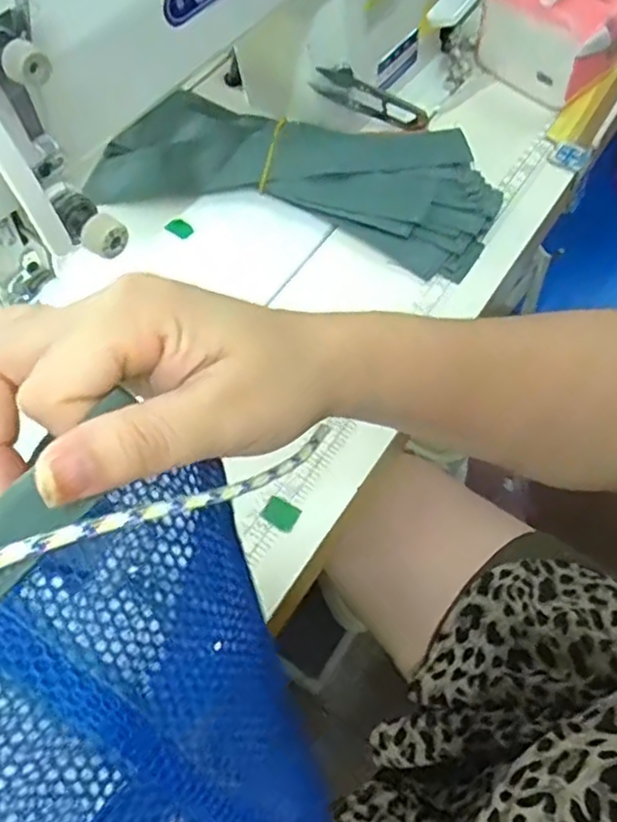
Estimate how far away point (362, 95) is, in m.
0.520
